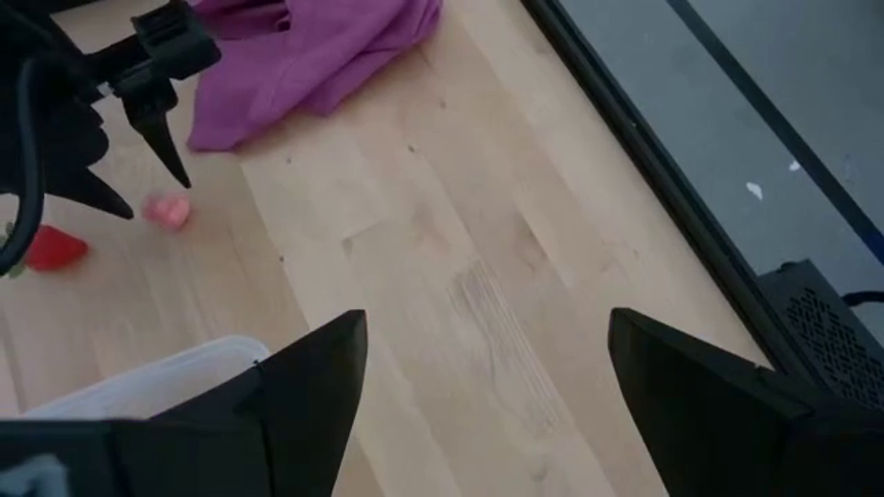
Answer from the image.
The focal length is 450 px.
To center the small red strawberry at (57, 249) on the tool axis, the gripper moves 28.7cm left and 5.4cm down.
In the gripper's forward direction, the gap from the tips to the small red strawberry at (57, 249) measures 20.1cm.
